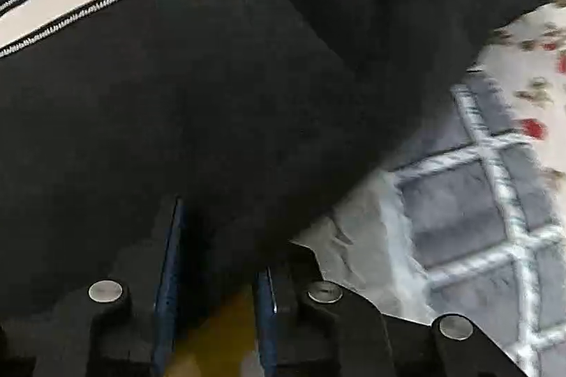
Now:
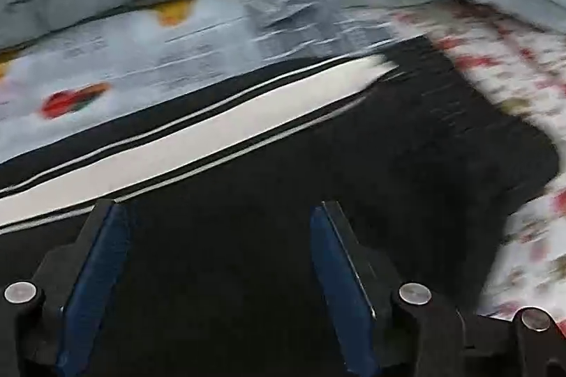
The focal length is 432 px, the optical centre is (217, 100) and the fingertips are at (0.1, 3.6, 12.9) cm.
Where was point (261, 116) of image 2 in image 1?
out of view
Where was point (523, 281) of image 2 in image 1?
[548, 95]
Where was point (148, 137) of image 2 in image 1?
out of view
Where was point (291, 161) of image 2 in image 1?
out of view
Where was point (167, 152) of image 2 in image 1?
out of view
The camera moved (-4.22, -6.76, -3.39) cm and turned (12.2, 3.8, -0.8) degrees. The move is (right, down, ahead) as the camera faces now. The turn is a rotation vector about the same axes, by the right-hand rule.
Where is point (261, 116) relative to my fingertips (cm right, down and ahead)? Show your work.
Same point in image 1: out of view, so can't triangulate
Depth by eye: about 27.9 cm
Right of the camera = (x - centre x) * depth / focal length = (261 - 217) * 27.9 / 432 = 2.8 cm
Down from the camera = (y - centre y) * depth / focal length = (116 - 100) * 27.9 / 432 = 1.0 cm
From the fingertips = (right, down, depth) - fingertips = (2.8, 1.0, 27.9) - (0.1, 3.6, 12.9) = (2.7, -2.6, 15.0) cm
Would the fingertips close on that exact spot? no
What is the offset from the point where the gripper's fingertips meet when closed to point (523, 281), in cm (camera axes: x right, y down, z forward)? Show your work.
Same point in image 1: (548, 95)
Lens distortion: too large to triangulate
Depth by eye: about 17.1 cm
Right of the camera: about 16.2 cm
Down from the camera: about 9.6 cm
From the fingertips = (right, down, depth) - fingertips = (16.2, 9.6, 17.1) - (0.1, 3.6, 12.9) = (16.1, 6.0, 4.2) cm
Would the fingertips close on that exact spot? no
